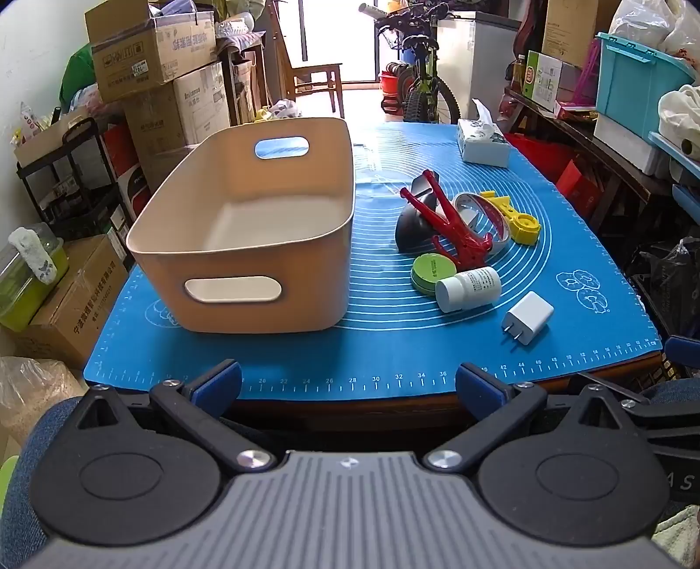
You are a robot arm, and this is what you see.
- With x increasing rightward, is the step dx from the white charger to the image centre positive?
= no
- If you covered the half of the photo that doesn't show the part of the beige bin at x=218, y=258, which half would stay visible, right or left?
= left
